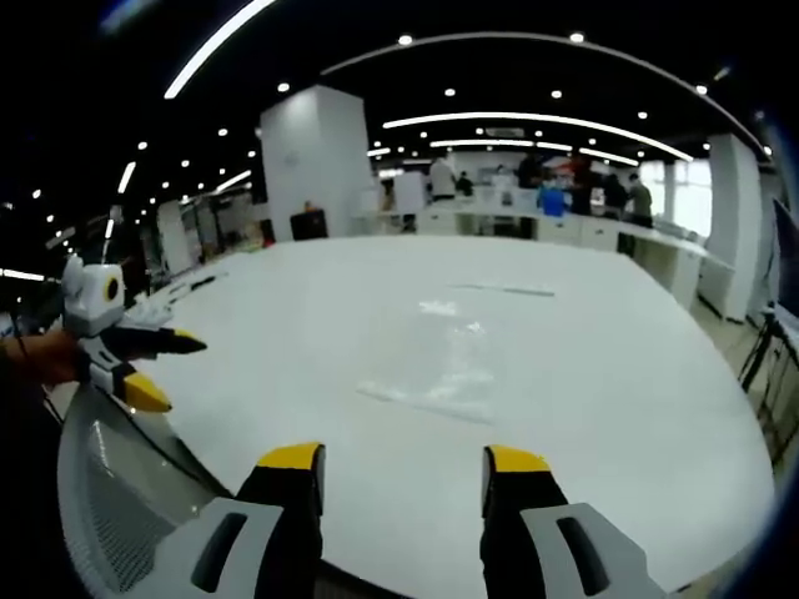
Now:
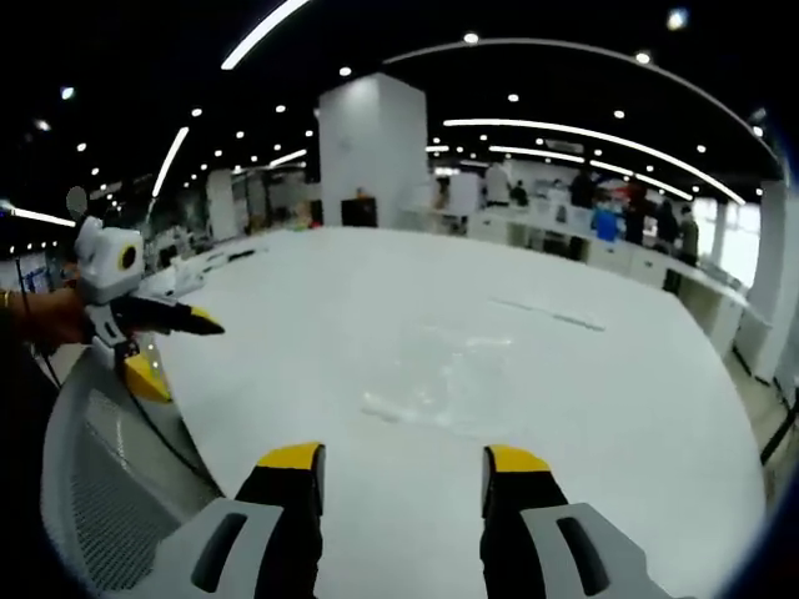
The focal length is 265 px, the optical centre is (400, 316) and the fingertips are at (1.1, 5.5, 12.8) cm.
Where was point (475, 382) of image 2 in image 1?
[453, 363]
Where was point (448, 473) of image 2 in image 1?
[443, 454]
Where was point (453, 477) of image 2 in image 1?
[448, 457]
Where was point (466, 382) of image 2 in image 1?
[445, 364]
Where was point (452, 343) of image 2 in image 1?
[426, 330]
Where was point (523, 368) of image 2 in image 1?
[495, 345]
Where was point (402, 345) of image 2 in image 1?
[375, 340]
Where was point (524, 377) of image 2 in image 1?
[498, 353]
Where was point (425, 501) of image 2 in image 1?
[422, 483]
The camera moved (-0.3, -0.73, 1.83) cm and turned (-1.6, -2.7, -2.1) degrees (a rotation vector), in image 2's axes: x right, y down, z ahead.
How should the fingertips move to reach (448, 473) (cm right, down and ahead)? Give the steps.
Same point in image 1: (443, 454)
Lens distortion: too large to triangulate
Estimated depth ≈ 20.2 cm
Right of the camera ≈ 4.3 cm
Down from the camera ≈ 13.9 cm
Offset = (right, down, depth) - fingertips = (4.3, 13.9, 20.2) - (1.1, 5.5, 12.8) = (3.2, 8.4, 7.4) cm
Is that point where the fingertips would close? no
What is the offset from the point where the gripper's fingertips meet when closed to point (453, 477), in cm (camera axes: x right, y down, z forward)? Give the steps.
Same point in image 1: (448, 457)
Lens distortion: too large to triangulate
Estimated depth ≈ 19.8 cm
Right of the camera ≈ 4.7 cm
Down from the camera ≈ 14.1 cm
Offset = (right, down, depth) - fingertips = (4.7, 14.1, 19.8) - (1.1, 5.5, 12.8) = (3.6, 8.6, 7.0) cm
Is that point where the fingertips would close? no
